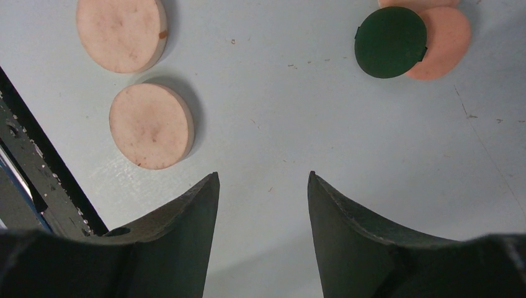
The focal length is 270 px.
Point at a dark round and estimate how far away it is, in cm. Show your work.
Position in the image: (391, 34)
Edge pixels: (355, 42), (425, 42)
Size in the image = 425 - 355 = 70 px
True size: about 5.0 cm
Distance = focal length * true size / size in the image = 270 * 5.0 / 70 = 19.3 cm
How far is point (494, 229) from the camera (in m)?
0.237
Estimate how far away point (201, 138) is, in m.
0.271
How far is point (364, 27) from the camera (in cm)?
20.5
